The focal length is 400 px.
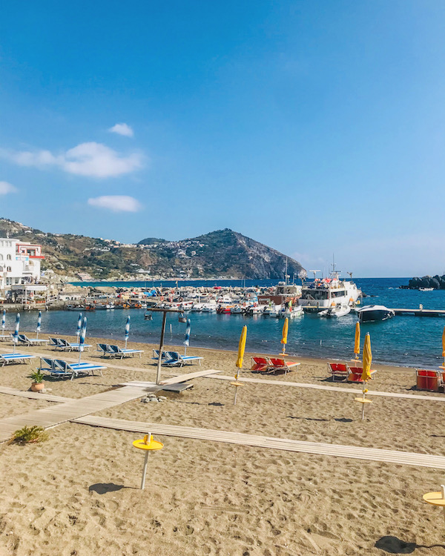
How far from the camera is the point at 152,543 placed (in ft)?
16.6

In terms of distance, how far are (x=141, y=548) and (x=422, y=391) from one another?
1444cm

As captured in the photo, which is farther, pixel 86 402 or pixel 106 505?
pixel 86 402

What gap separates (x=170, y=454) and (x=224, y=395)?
19.3 ft

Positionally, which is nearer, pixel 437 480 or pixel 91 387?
pixel 437 480

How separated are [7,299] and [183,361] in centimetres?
6355

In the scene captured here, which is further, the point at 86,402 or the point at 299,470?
the point at 86,402

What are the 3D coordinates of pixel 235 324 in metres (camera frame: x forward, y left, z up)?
(54.25, -1.77, -6.34)

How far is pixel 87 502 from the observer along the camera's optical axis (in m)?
5.97

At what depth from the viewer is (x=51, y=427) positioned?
30.7 ft

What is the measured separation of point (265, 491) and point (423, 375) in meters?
12.4

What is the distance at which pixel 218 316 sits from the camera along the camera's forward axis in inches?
2525

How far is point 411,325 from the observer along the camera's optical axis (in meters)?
52.1

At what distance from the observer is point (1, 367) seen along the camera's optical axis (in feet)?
60.4

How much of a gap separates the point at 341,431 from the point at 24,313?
209ft

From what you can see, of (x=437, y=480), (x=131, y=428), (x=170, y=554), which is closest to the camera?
(x=170, y=554)

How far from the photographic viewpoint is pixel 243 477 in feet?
23.5

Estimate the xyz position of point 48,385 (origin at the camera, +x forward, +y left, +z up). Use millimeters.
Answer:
(14688, 6437, -3966)

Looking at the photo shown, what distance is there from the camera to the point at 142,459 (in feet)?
25.6

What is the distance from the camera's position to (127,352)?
73.9 ft

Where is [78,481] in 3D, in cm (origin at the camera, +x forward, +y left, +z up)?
(665, 240, -341)

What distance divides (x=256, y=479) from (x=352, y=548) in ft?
7.33

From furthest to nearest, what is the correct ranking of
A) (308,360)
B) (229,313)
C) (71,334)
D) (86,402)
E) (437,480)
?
(229,313) > (71,334) > (308,360) > (86,402) > (437,480)
